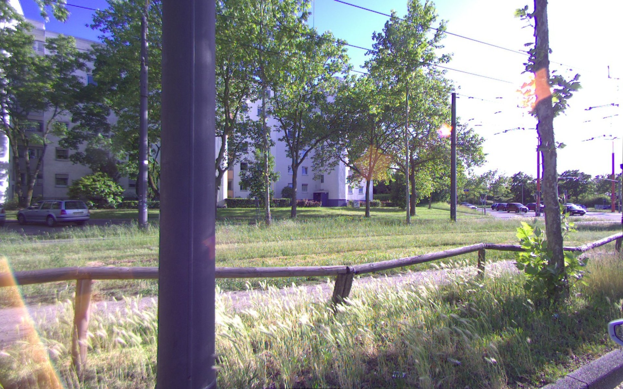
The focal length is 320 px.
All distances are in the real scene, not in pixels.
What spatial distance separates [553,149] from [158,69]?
4.81 m

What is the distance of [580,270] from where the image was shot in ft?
16.8

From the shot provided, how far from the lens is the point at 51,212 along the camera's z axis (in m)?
17.3

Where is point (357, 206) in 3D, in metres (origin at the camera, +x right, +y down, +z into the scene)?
(6.11, 1.36, 44.72)

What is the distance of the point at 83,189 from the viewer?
31956 millimetres

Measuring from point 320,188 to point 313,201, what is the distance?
174 inches

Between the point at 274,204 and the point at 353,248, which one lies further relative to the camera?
the point at 274,204

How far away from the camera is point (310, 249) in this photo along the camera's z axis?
343 inches

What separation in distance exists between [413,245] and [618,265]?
14.6 feet

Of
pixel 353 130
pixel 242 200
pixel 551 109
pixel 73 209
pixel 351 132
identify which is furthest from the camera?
pixel 242 200

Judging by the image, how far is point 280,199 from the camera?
4476cm

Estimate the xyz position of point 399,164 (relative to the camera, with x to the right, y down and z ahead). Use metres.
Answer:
(9.82, -3.55, 36.48)

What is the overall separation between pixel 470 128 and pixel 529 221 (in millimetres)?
30896

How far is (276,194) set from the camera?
50016mm

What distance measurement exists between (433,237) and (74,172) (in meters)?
39.4

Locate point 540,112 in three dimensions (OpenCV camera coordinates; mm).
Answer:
(3075, -1096, 4334)

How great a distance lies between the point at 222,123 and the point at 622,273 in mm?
21680

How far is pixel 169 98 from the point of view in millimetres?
1833

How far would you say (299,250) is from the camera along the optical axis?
27.8ft

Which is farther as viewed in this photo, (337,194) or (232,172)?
(337,194)

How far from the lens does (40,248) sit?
341 inches

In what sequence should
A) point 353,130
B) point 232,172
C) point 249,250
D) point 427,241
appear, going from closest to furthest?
point 249,250
point 427,241
point 353,130
point 232,172

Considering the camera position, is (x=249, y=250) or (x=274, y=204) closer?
(x=249, y=250)
